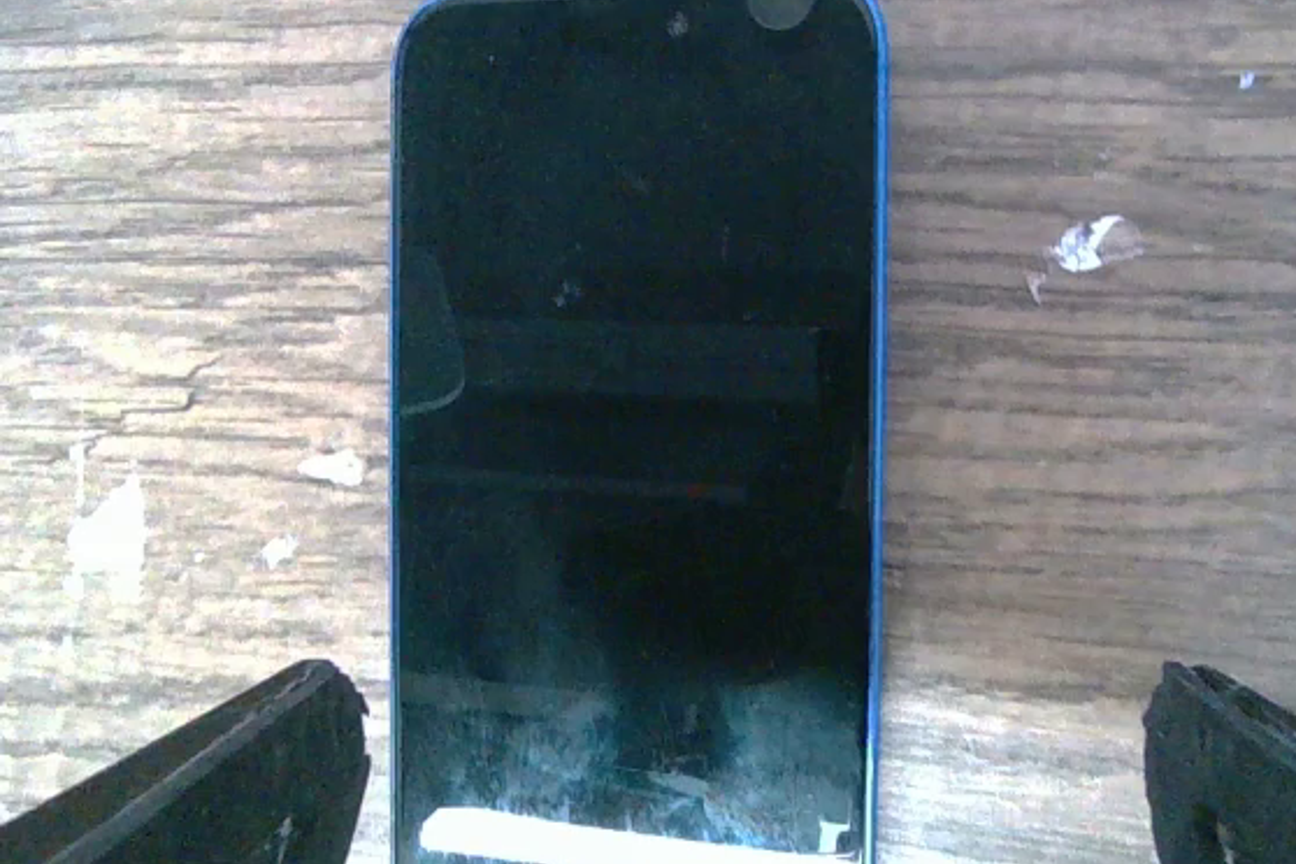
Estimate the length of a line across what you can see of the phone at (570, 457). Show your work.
Actual size ~ 7.1 cm
Edges: (393, 457), (881, 457)
Apparent size = 881 - 393 = 488 px
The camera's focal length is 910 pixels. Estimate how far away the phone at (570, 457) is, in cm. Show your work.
Distance = focal length * actual size / apparent size = 910 * 7.1 / 488 = 13.2 cm
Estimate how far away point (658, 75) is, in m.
0.13
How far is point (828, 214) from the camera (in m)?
0.12
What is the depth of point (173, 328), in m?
0.15
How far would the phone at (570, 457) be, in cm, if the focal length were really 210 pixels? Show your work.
Distance = focal length * actual size / apparent size = 210 * 7.1 / 488 = 3.1 cm
